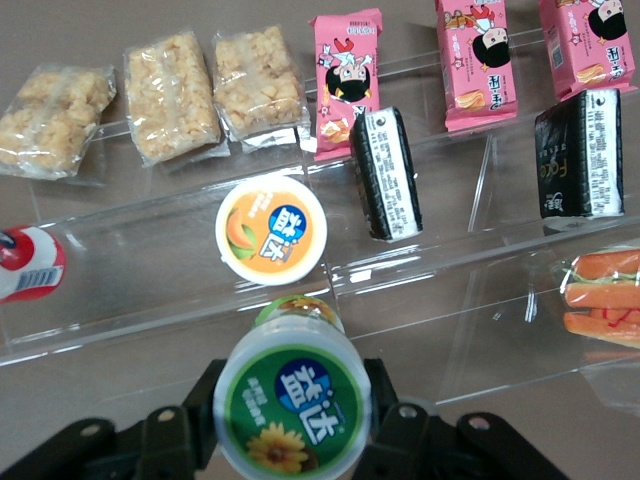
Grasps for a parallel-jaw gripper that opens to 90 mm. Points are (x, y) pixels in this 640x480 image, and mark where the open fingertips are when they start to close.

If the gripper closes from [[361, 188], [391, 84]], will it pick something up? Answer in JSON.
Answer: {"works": false, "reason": "finger_hits_object"}

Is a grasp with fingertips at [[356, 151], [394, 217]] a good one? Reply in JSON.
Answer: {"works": false, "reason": "too_narrow"}

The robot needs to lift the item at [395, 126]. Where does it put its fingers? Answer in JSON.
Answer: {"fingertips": [[340, 190], [420, 174]]}

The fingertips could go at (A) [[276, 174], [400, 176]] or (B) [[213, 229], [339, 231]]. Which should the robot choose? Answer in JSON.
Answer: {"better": "B", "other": "finger_hits_object"}

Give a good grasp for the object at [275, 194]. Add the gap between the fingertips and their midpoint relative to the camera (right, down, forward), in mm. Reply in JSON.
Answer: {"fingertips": [[270, 299], [282, 163]], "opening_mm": 76, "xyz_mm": [-27, -5, 217]}

